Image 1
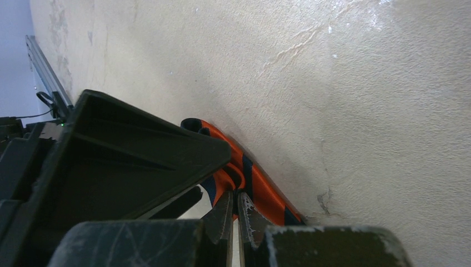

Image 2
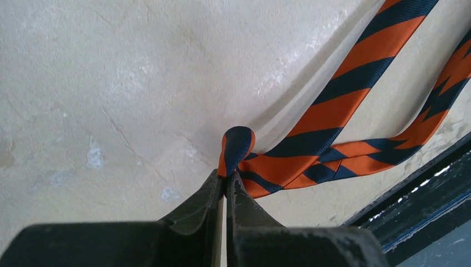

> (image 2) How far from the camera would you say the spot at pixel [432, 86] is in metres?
Roughly 0.226 m.
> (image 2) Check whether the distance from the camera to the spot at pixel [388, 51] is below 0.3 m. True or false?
True.
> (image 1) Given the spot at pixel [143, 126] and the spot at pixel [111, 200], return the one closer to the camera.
Looks like the spot at pixel [111, 200].
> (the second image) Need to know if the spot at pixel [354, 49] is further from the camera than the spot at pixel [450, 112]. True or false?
False.
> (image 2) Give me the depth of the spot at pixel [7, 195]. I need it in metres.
Its depth is about 0.194 m.
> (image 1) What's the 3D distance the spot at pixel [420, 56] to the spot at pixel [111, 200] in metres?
About 0.136 m apart.
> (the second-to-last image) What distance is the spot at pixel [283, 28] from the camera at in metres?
0.123 m from the camera.
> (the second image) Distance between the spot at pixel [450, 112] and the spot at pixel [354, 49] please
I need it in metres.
0.143 m
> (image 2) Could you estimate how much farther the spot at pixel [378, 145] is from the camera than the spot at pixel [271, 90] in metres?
About 0.042 m.
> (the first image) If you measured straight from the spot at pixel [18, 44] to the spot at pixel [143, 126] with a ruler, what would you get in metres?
0.694 m or so.
